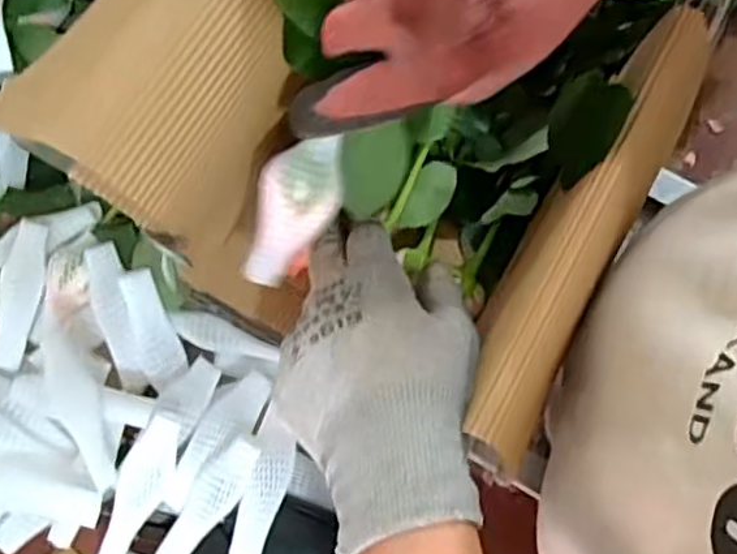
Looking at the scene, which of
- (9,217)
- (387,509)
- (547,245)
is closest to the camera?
(387,509)

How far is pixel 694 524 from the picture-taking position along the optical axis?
0.666 feet

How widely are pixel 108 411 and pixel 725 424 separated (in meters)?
0.318

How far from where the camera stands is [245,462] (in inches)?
15.85

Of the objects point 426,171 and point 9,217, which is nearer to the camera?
point 426,171

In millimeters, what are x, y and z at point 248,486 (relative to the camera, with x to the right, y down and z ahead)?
(-66, 115, 404)

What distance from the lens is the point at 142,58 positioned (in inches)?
12.99

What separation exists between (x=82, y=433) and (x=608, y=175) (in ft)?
0.978

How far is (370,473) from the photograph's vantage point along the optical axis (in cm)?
28.4

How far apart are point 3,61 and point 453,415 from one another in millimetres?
369

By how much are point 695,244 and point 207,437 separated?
270 mm

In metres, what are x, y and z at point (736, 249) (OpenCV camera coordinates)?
(0.123, -0.009, 0.255)

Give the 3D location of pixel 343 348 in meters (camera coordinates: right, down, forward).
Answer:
(-0.011, 0.030, 0.310)

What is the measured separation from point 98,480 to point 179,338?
95 millimetres

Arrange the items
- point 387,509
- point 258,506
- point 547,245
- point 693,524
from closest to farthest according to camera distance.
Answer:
1. point 693,524
2. point 387,509
3. point 547,245
4. point 258,506

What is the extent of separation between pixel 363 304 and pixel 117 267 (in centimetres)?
18.8

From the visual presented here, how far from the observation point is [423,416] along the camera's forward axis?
0.959ft

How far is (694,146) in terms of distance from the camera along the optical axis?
507mm

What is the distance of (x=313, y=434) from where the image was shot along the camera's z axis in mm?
312

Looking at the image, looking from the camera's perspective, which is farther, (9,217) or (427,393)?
(9,217)

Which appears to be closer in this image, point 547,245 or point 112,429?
point 547,245

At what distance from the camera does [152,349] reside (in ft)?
1.447

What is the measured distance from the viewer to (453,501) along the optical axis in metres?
0.275
